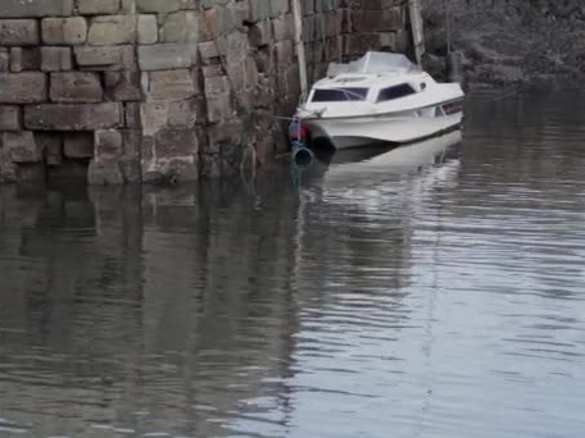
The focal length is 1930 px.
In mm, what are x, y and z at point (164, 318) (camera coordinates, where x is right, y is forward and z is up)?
(-1171, 17701, -913)

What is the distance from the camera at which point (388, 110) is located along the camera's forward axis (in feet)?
95.5

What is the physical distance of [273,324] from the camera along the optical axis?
1736 centimetres

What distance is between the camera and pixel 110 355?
1621 centimetres

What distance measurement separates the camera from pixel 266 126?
27.5m

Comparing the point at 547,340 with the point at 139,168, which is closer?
the point at 547,340

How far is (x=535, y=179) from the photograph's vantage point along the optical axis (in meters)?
26.4

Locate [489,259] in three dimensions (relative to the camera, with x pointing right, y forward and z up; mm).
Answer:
(2073, 20369, -426)

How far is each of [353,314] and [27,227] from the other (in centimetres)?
580

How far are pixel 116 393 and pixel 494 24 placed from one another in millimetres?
28643

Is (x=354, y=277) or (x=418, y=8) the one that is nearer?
(x=354, y=277)

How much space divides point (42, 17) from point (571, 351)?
9.97 meters

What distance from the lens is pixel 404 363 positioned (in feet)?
52.0

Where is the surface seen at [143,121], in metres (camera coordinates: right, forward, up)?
(-1.87, 24.10, 1.23)

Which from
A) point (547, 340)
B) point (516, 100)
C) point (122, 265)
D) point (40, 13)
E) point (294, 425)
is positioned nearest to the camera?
point (294, 425)

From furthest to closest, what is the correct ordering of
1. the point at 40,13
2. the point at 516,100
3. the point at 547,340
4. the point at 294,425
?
1. the point at 516,100
2. the point at 40,13
3. the point at 547,340
4. the point at 294,425

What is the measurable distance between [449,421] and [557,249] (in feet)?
23.8

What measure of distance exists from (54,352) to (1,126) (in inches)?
339

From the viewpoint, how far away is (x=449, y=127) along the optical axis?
103 ft

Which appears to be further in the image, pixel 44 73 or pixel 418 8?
pixel 418 8

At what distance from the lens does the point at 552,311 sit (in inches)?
704

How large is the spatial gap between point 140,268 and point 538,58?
844 inches

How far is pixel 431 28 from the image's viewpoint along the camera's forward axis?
40590 millimetres
